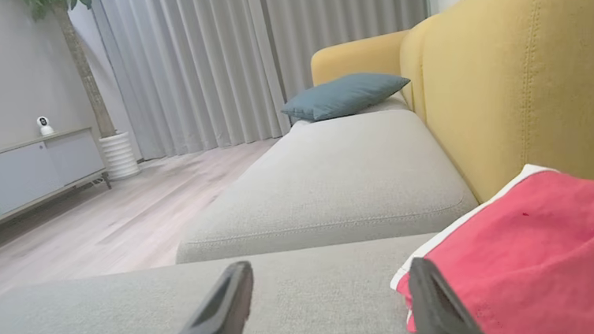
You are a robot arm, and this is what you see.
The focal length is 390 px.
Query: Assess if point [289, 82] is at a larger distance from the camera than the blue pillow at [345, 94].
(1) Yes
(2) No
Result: (1)
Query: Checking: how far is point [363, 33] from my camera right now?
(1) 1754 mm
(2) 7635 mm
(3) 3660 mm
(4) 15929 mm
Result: (3)
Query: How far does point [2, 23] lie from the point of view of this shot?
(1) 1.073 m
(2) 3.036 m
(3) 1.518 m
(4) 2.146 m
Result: (2)
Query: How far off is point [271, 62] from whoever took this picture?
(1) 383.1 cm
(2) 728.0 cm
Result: (1)
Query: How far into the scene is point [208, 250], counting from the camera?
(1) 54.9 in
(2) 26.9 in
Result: (2)
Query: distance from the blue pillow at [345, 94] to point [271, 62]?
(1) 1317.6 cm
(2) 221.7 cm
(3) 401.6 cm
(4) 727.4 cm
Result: (2)
